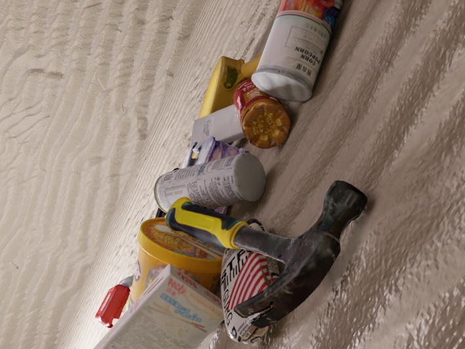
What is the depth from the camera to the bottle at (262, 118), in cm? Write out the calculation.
Opposite edges: (233, 96), (287, 137)
Physical size across the view ≈ 8.9 cm
Size in the image = √((287 - 233)² + (137 - 96)²) = 68 px
Focal length ≈ 600 px
Depth = focal length × physical size / size in the image = 600 × 8.9 / 68 = 78.5 cm
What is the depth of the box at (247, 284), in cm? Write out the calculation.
Opposite edges: (253, 252), (238, 342)
Physical size across the view ≈ 8.9 cm
Size in the image = √((253 - 238)² + (342 - 252)²) = 91 px
Depth = focal length × physical size / size in the image = 600 × 8.9 / 91 = 58.7 cm
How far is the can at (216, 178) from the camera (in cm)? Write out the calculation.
Opposite edges: (154, 195), (266, 174)
Physical size across the view ≈ 14.1 cm
Size in the image = √((266 - 154)² + (195 - 174)²) = 114 px
Depth = focal length × physical size / size in the image = 600 × 14.1 / 114 = 74.2 cm
